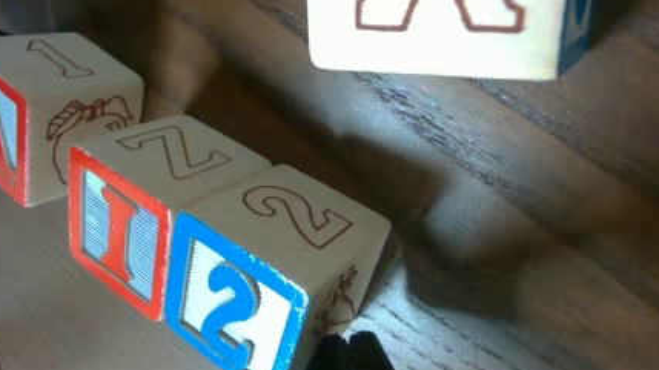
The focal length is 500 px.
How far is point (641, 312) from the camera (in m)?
0.08
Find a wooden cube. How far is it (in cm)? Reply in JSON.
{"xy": [46, 92], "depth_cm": 10.6}
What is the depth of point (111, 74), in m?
0.12
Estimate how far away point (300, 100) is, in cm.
10.3
